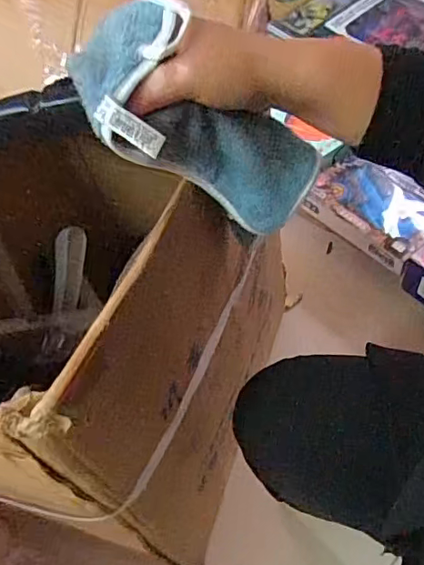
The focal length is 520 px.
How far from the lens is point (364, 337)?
1.076 metres

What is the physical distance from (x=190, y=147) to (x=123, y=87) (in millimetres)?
71

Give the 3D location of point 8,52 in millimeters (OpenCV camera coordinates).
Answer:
(-229, -267, 710)

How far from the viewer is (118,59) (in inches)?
14.38

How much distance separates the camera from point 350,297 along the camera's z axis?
111.8 centimetres

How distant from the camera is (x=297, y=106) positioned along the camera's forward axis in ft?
1.308

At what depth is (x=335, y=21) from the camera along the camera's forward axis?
1.469 metres

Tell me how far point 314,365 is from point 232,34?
1.094 feet

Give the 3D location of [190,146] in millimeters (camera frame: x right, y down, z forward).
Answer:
(-11, -99, 415)

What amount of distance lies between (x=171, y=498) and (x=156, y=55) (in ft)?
1.788

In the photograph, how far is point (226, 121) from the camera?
0.404 meters

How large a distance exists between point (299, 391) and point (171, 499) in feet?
0.875

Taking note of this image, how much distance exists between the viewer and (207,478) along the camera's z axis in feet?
2.428

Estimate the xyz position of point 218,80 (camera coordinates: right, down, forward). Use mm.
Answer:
(9, -133, 372)

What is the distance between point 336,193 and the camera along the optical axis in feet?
3.633

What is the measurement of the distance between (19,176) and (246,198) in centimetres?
42.6

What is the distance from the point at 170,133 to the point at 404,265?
0.713m

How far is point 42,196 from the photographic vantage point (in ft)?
2.602
